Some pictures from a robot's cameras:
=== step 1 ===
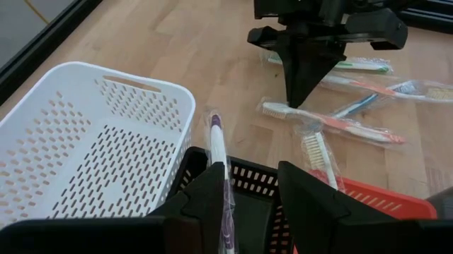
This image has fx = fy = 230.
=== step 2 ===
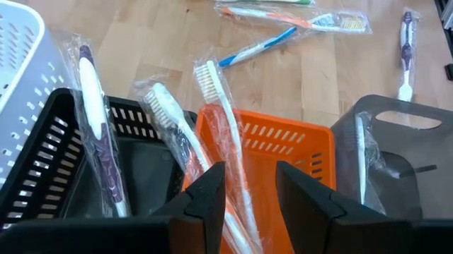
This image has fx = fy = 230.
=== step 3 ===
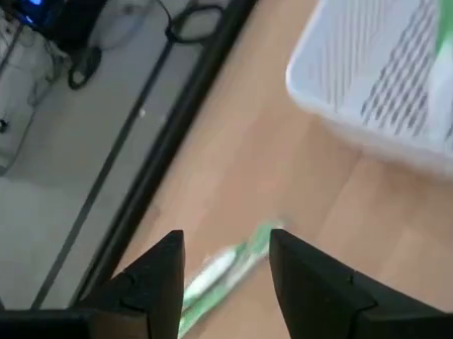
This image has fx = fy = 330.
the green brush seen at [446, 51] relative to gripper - right: 0.133 m, up: 0.064 m, forward: 0.104 m
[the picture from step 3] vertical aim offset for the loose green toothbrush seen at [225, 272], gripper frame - down: 0.099 m
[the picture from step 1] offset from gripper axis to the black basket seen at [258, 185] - right: 0.021 m, down: 0.079 m
